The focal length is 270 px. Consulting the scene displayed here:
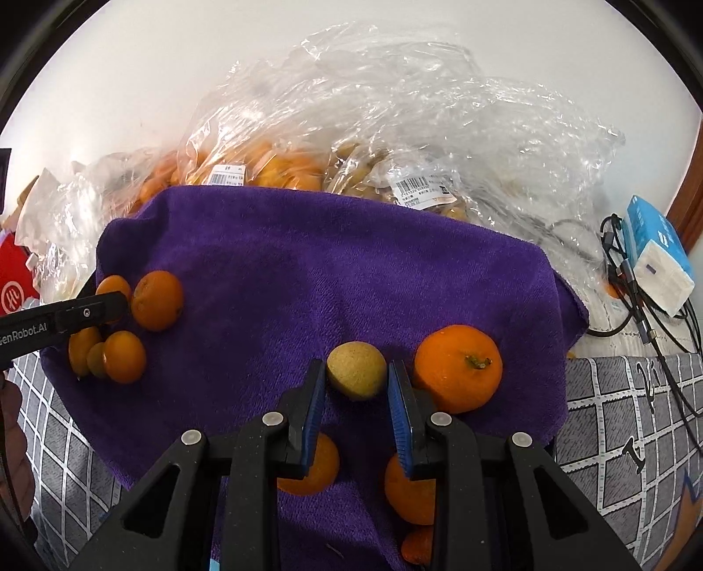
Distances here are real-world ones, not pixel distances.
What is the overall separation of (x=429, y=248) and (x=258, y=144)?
7.79 inches

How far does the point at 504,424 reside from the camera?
10.1cm

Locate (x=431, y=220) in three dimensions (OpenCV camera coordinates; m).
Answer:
(0.047, -0.049, 0.159)

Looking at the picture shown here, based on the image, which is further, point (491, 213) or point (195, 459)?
point (491, 213)

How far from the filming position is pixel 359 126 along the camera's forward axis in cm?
21.2

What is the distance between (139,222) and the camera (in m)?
0.18

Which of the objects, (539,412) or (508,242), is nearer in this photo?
(539,412)

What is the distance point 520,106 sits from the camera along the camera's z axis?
0.494 ft

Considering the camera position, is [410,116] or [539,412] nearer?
[539,412]

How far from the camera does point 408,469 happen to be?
6.5 centimetres

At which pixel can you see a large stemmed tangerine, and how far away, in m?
[458,368], 0.102 m

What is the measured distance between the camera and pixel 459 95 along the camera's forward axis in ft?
0.56

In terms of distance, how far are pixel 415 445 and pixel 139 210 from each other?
28.7 cm

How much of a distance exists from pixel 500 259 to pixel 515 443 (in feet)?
0.38

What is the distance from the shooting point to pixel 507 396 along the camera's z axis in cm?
11.1

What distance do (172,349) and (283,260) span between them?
97 mm

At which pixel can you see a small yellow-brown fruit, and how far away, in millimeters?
(357, 370), 110 millimeters

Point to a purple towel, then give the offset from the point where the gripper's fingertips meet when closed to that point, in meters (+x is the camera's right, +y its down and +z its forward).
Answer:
(308, 272), offset (-0.032, -0.054, 0.045)

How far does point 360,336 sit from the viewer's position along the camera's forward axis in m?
0.15

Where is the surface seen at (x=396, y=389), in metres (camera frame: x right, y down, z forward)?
(0.015, 0.034, 0.095)
